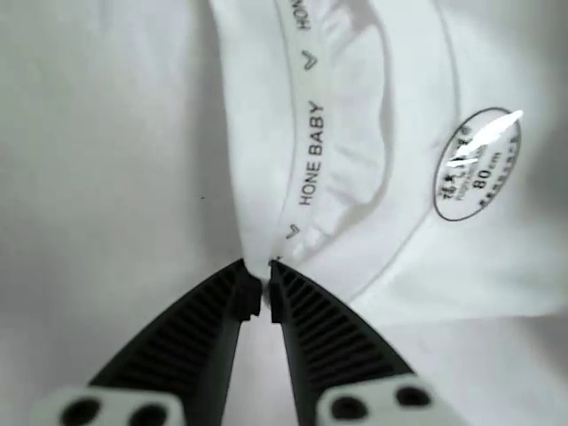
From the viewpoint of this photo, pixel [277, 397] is 15.4 cm away.
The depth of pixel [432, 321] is 14.3 cm.
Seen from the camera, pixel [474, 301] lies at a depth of 14.3 cm.
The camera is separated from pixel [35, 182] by 14.2 cm.
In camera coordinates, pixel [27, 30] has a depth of 12.9 cm.
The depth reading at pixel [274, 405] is 15.5 cm.
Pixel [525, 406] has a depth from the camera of 14.5 cm.
